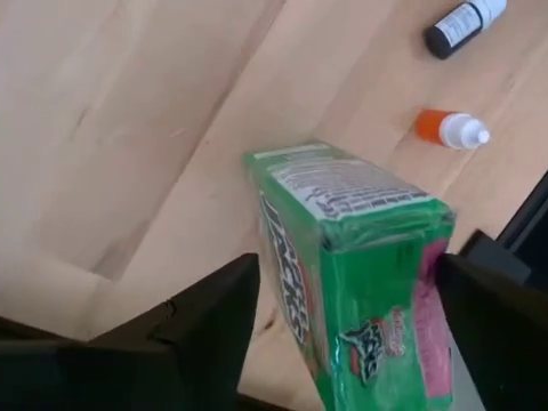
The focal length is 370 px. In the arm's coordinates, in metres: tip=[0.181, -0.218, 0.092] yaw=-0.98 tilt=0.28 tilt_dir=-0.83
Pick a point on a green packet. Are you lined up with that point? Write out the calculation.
Green packet: at (357, 230)
Going straight down, the gripper lands at: (351, 273)
Gap right in the picture ≈ -0.005 m
Gap up in the picture ≈ 0.020 m
Picture right, in the arm's axes = (cos(yaw), sin(yaw)) = (cos(-0.98), sin(-0.98)) = (0.557, -0.830)
Picture up, in the arm's axes = (-sin(yaw), cos(yaw)) = (0.830, 0.557)
Move = gap right × picture right + gap up × picture up = -0.005 × (0.557, -0.830) + 0.020 × (0.830, 0.557) = (0.014, 0.015) m
Target = tip + move = (0.181, -0.218) + (0.014, 0.015) = (0.195, -0.203) m
Length of the move = √(0.014² + 0.015²) = 0.021 m
Lined up (within 0.02 m)? 0.021 ≥ 0.02, so no
